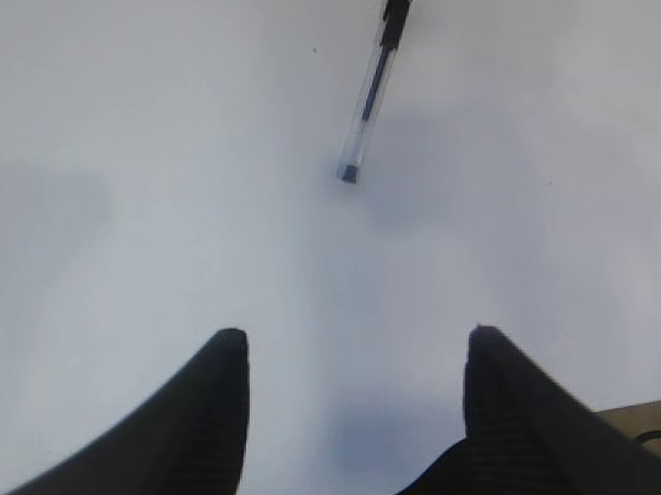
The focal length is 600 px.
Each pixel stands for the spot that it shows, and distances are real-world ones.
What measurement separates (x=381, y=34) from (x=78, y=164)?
0.18m

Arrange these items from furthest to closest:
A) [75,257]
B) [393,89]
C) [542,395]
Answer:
[393,89]
[75,257]
[542,395]

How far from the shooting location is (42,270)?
31.2 cm

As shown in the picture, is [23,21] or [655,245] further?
[655,245]

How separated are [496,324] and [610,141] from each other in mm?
134

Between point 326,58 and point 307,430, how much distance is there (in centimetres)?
20.7

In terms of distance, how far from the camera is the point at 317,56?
1.114ft

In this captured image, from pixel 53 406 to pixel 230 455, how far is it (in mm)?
239

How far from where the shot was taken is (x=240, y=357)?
0.11 m

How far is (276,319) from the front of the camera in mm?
328

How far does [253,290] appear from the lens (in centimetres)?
32.7

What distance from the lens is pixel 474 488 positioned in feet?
1.11

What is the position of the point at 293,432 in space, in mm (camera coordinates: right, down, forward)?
(-20, 97, 326)

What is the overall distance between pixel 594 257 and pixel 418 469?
0.525ft

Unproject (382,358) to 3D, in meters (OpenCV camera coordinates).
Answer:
(0.029, 0.061, 0.335)

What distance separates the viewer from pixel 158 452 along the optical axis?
7.8 centimetres

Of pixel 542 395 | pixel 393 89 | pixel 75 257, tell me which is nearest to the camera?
pixel 542 395

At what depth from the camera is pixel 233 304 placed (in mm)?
325

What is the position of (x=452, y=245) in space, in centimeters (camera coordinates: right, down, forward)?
(7.0, -0.1, 34.5)

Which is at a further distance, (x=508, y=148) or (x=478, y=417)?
(x=508, y=148)

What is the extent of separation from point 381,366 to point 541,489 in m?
0.26

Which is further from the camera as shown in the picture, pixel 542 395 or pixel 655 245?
pixel 655 245

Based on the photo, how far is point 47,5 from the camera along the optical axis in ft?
1.05
